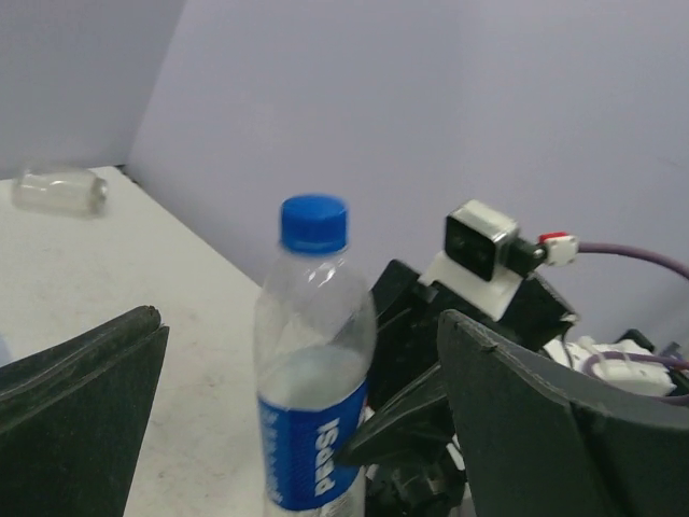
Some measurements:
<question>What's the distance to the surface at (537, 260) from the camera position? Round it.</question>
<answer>29 centimetres</answer>
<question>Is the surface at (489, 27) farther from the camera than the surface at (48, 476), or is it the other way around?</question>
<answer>the surface at (489, 27)</answer>
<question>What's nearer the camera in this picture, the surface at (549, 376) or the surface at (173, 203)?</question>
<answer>the surface at (549, 376)</answer>
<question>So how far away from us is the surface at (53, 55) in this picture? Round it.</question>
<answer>66 centimetres</answer>
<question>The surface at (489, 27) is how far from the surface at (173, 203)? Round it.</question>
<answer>66 centimetres</answer>
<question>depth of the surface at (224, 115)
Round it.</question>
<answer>86 centimetres</answer>
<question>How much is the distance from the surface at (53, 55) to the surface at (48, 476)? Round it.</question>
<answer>77 centimetres</answer>
